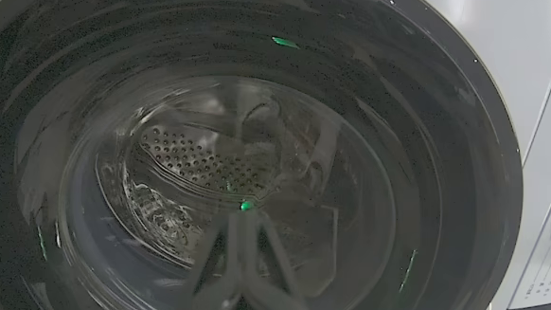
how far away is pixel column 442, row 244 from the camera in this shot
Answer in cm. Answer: 40.3
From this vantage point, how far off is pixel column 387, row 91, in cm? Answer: 34.9
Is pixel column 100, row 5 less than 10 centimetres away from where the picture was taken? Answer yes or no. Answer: No
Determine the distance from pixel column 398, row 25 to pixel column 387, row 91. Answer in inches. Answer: 1.9
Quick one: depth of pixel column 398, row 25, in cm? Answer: 32.4
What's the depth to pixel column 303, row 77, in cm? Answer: 35.9
